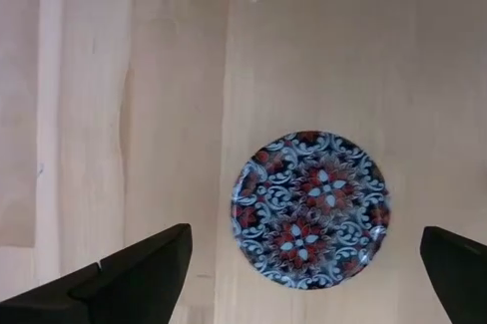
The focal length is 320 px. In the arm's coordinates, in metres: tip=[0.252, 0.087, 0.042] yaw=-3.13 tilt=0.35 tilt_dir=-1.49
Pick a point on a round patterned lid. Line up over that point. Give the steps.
Round patterned lid: pixel (310, 203)
Where the gripper would land: (303, 233)
Offset right in the picture ≈ 0.003 m
Offset up in the picture ≈ 0.011 m
Picture right, in the arm's axes = (cos(yaw), sin(yaw)) = (cos(-3.13), sin(-3.13)) = (-1.000, -0.012)
Picture up, in the arm's axes = (-sin(yaw), cos(yaw)) = (0.012, -1.000)
Move = offset right × picture right + offset up × picture up = 0.003 × (-1.000, -0.012) + 0.011 × (0.012, -1.000) = (-0.003, -0.011) m
Target = tip + move = (0.252, 0.087) + (-0.003, -0.011) = (0.249, 0.076) m
Length of the move = √((-0.003)² + (-0.011)²) = 0.011 m
Already lined up (within 0.02 m)? 0.011 < 0.02, so yes
